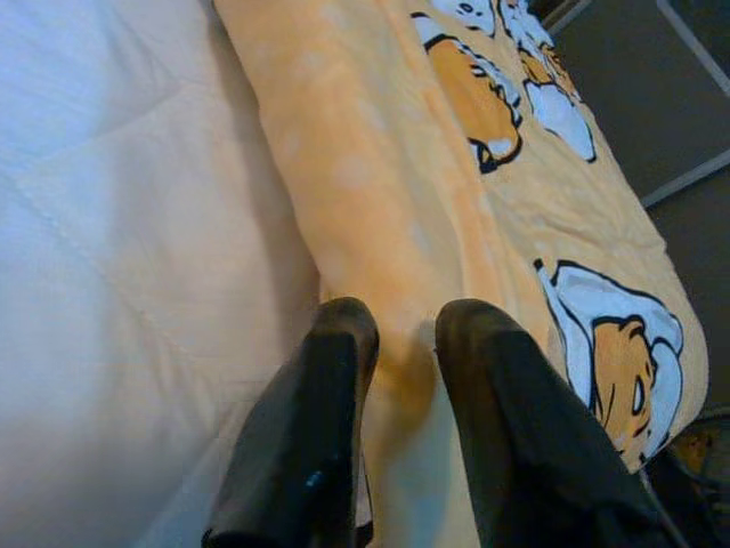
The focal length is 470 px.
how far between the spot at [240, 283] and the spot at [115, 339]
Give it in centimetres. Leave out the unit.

4.5

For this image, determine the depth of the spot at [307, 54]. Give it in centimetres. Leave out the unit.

18.3

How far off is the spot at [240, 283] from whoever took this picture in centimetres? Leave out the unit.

16.5

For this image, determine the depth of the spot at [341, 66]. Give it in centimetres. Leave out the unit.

17.7

